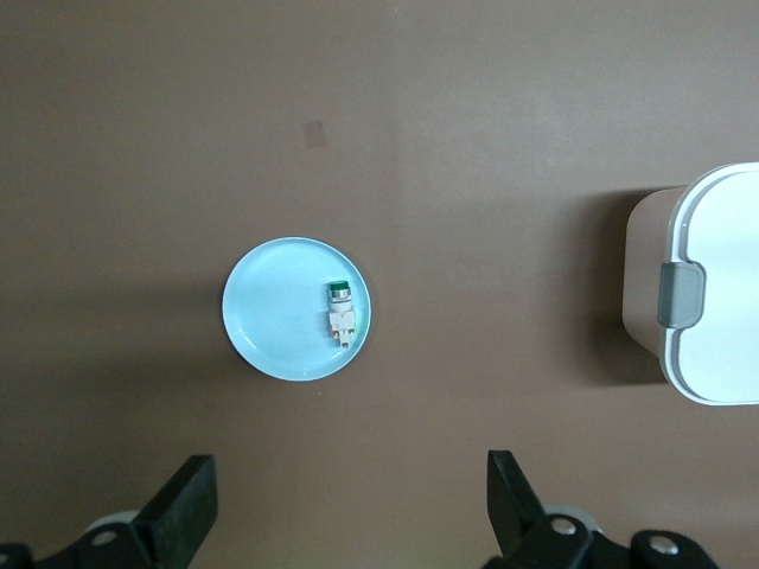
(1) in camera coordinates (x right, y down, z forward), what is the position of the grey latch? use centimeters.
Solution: [28.4, -1.0, 43.1]
